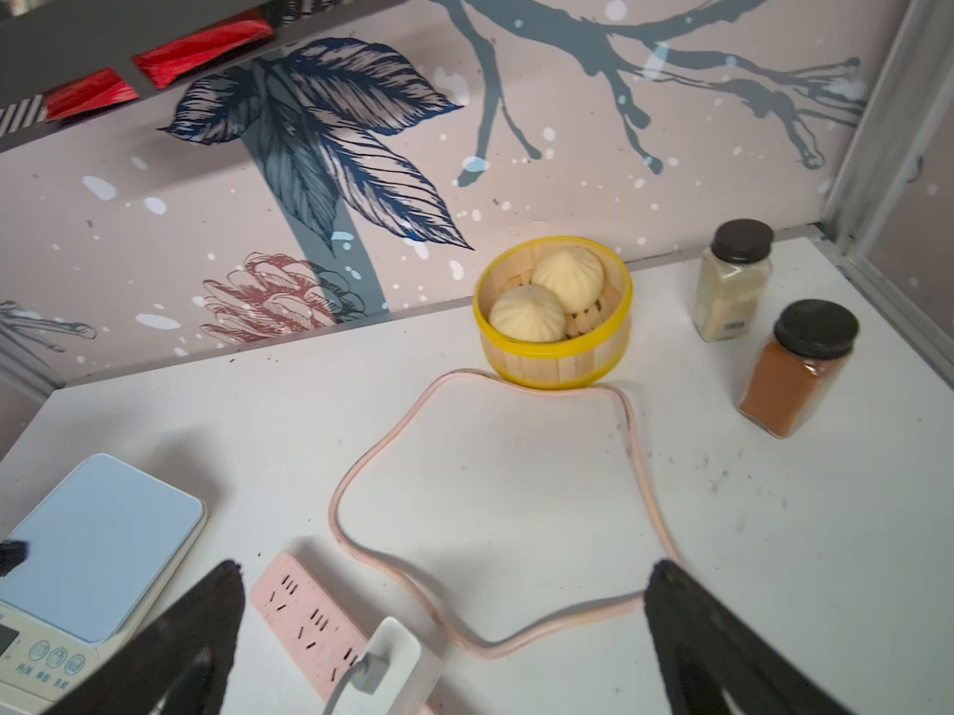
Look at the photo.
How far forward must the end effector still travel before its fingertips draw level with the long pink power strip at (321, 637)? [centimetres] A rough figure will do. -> 12
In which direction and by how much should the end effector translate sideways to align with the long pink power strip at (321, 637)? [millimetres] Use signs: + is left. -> 94
